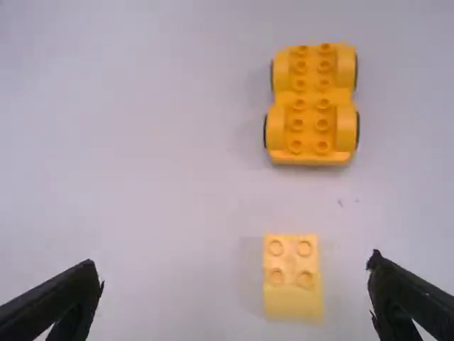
Q: Where along the depth axis is the block, counting from the camera? Report lengths in cm. Format: JSON
A: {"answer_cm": 16}
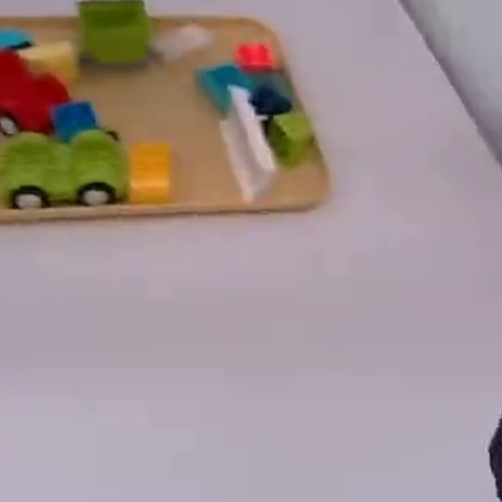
Q: Where along the depth axis is the wooden tray, counting from the camera? Report lengths in cm. Format: JSON
A: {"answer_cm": 49}
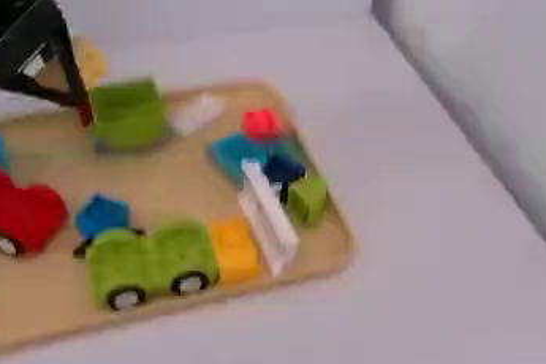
Q: Where along the depth axis is the wooden tray, counting from the camera? Report lengths in cm. Format: JSON
A: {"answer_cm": 45}
